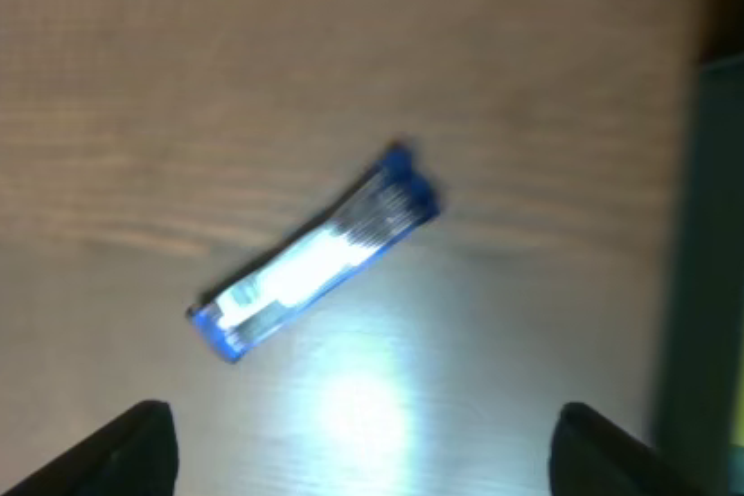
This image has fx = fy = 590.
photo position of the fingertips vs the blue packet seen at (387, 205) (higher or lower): Lower
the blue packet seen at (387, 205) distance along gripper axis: 17.7 cm
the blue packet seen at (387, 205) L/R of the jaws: Right
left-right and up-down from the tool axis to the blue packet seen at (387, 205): 1.4 cm to the right and 3.9 cm down
